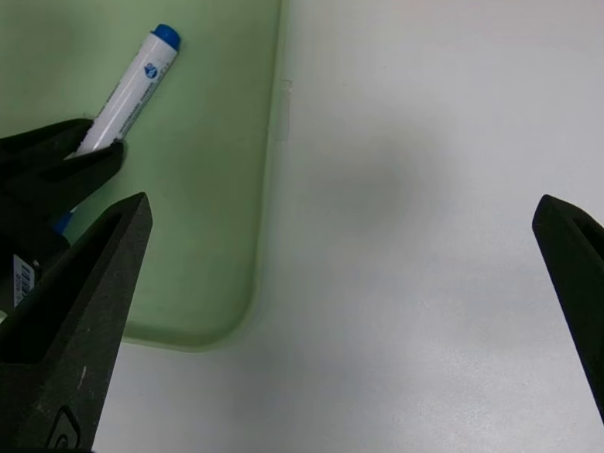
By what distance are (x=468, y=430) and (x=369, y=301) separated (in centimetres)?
7.7

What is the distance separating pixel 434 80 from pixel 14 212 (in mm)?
196

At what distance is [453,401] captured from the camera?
0.790 ft

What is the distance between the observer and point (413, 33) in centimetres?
24.9

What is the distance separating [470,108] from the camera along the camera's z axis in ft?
0.799

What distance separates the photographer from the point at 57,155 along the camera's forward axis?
0.244 m

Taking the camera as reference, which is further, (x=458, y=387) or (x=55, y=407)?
(x=458, y=387)

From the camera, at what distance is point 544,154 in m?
0.238

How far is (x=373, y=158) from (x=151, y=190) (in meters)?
0.117

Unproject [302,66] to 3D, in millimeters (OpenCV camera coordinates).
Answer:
(0, -81, 256)

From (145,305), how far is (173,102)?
0.108 metres

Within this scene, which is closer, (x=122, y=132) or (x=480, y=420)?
(x=480, y=420)

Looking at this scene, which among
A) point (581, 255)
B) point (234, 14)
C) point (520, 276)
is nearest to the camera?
point (581, 255)

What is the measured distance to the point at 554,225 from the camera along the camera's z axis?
0.348 feet

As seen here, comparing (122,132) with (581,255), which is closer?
(581,255)

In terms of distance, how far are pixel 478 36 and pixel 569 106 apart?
5.4 cm

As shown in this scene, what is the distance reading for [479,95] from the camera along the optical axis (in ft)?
0.798

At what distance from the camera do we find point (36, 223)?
0.197 metres

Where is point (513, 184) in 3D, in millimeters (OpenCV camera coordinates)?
(100, -20, 240)

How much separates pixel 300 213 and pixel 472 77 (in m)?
0.106

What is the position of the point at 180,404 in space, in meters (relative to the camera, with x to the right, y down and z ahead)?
(-0.064, 0.094, 0.261)

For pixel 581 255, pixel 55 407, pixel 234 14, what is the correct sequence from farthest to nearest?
pixel 234 14 > pixel 581 255 > pixel 55 407

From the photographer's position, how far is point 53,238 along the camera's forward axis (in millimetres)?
196
